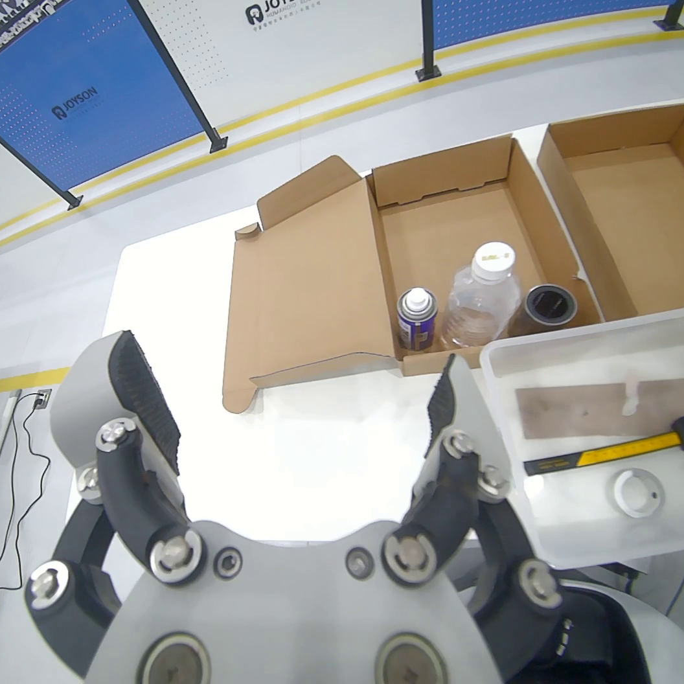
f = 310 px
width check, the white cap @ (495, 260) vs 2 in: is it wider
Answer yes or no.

No.

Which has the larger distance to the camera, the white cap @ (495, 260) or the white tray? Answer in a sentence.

From the camera's viewpoint, the farther of the white cap @ (495, 260) and the white tray is the white tray.

